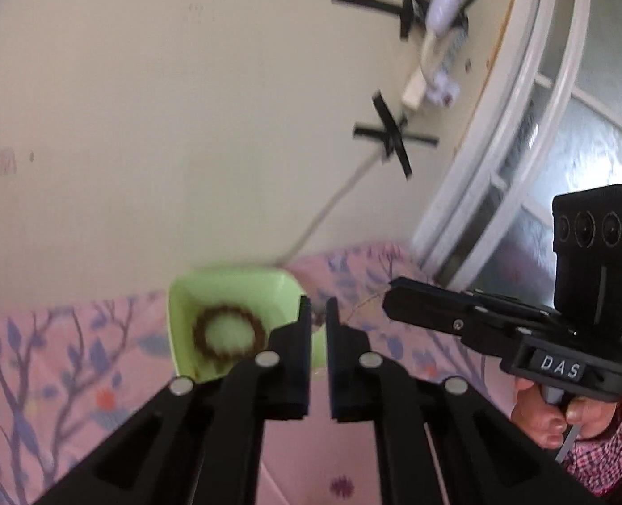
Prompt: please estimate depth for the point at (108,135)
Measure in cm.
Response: Approximately 18 cm.

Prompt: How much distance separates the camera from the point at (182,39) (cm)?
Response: Roughly 16 cm from the viewpoint.

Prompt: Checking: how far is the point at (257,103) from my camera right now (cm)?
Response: Estimated at 25 cm.

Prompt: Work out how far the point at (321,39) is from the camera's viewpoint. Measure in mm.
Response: 228 mm.

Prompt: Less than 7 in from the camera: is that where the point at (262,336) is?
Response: no

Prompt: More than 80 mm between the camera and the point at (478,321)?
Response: yes

